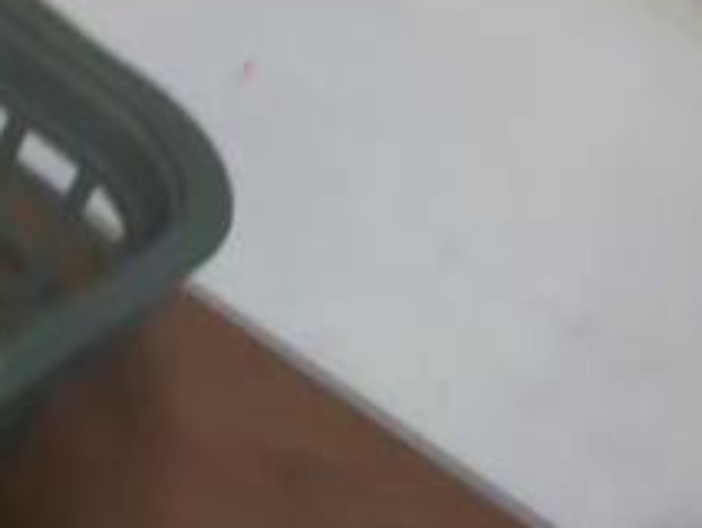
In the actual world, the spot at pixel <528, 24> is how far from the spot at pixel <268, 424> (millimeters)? I get 307 mm.
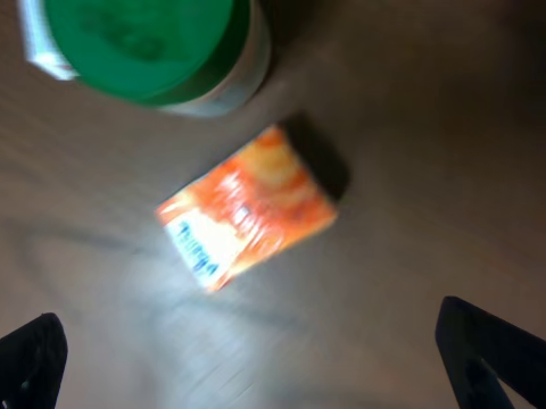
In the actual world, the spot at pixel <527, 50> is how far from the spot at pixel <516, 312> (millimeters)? I get 125 mm.
